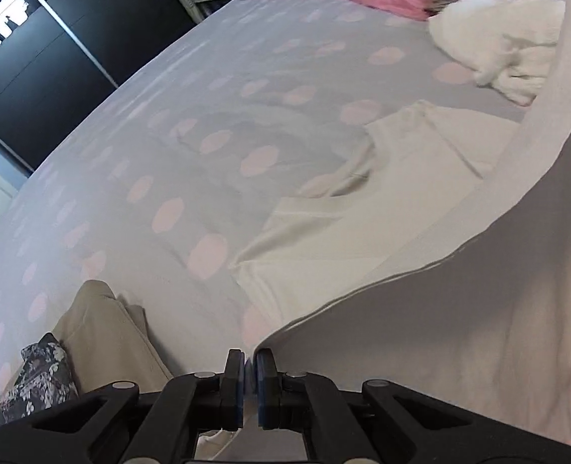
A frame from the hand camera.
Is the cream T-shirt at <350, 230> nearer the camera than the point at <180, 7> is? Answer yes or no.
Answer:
Yes
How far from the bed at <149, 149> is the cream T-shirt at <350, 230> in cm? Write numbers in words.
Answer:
Fifty-six centimetres
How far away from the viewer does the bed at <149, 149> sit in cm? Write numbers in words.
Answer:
Eighty centimetres
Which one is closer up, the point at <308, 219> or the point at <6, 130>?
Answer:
The point at <308, 219>
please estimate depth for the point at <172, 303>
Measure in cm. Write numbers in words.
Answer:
Forty-eight centimetres
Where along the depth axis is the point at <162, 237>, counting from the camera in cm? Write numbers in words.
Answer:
Fifty-eight centimetres
